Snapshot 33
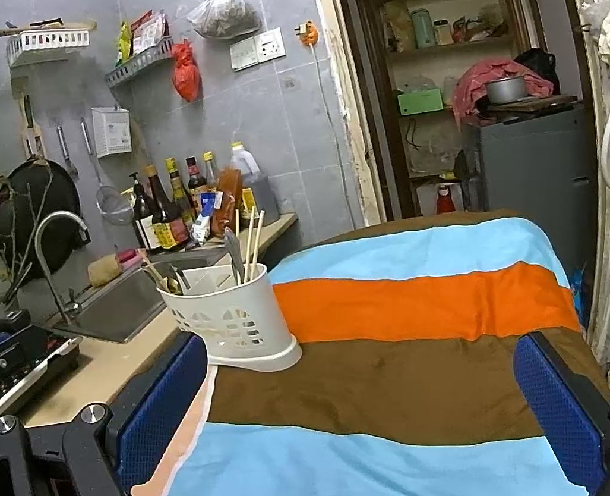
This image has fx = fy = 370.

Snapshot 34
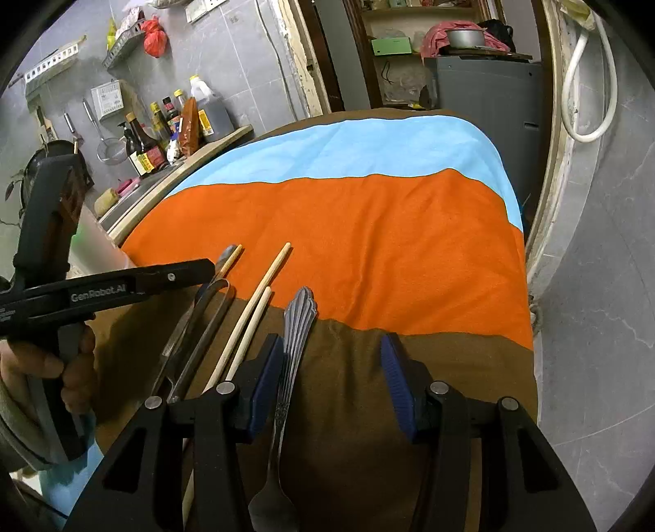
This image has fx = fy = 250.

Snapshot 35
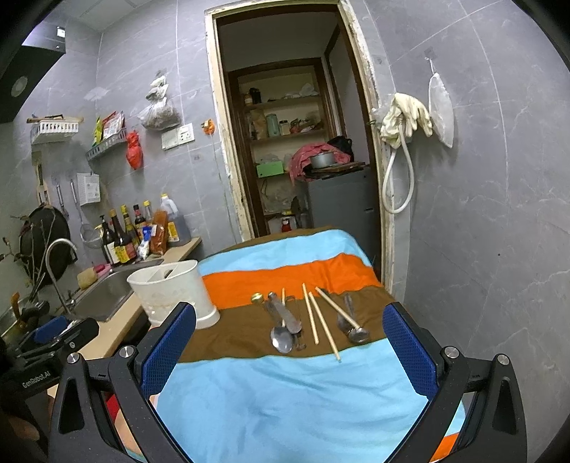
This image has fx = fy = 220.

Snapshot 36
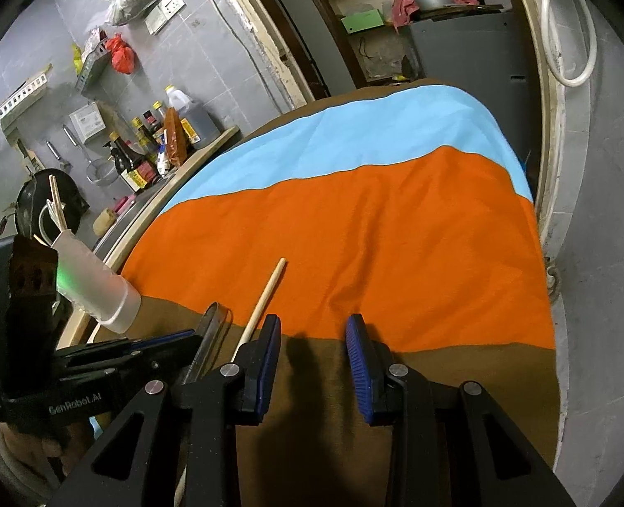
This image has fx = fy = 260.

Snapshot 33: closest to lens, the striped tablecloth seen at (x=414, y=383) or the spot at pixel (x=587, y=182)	striped tablecloth seen at (x=414, y=383)
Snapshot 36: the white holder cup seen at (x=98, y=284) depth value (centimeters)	20.4
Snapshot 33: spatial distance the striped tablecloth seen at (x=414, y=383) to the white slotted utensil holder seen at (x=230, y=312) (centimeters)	22.7
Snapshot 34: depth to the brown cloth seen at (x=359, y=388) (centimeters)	10.9
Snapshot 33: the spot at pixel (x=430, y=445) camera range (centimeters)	27.6
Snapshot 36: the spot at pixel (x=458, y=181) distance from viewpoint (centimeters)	15.4
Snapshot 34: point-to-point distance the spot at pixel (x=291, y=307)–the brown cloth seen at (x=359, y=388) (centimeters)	6.3
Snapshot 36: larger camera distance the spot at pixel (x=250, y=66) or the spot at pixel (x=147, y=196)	spot at pixel (x=147, y=196)
